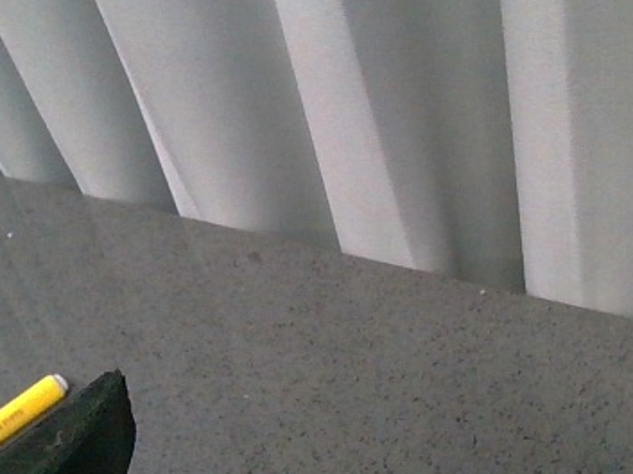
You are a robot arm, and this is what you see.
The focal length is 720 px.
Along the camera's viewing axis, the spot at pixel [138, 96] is 52.9 centimetres out.
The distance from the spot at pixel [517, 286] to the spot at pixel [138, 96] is 30.2 centimetres.
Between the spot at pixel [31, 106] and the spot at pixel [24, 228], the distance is 12.3 centimetres.
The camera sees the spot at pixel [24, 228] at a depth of 65.1 centimetres.
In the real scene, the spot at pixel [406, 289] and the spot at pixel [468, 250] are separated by 5.9 centimetres, point to point.
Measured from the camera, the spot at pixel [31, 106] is 68.9 centimetres away.
